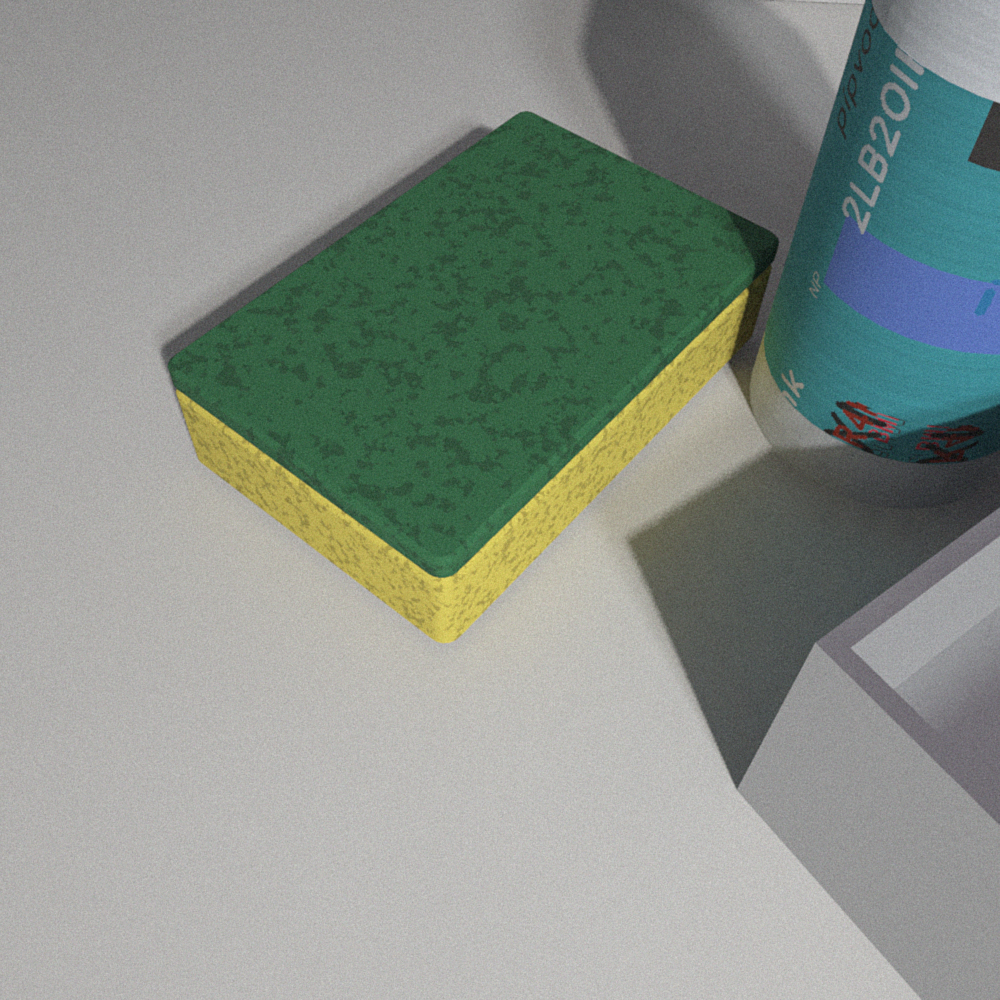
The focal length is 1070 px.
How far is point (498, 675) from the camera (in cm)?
19.6
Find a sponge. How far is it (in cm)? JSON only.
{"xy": [474, 364], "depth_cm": 20.2}
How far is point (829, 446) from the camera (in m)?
0.21
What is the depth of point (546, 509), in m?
0.20
